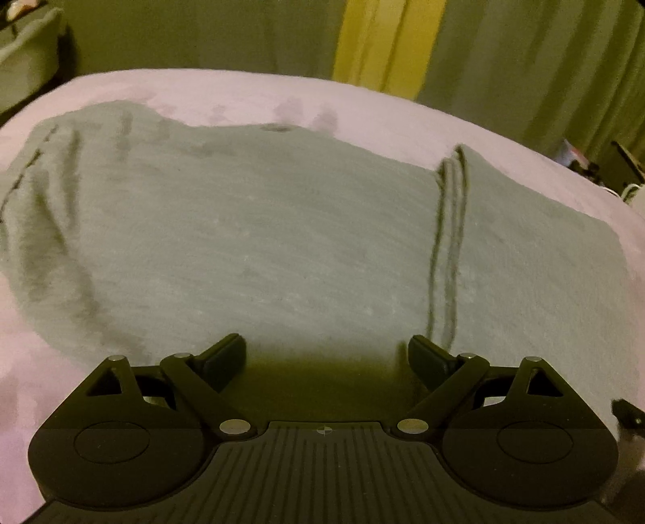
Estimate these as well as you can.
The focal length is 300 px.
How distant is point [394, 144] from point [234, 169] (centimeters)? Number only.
17.9
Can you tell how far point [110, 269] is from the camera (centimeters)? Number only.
15.8
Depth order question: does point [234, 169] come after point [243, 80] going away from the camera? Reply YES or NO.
NO.
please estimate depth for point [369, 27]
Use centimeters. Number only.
72.7
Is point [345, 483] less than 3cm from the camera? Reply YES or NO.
NO.
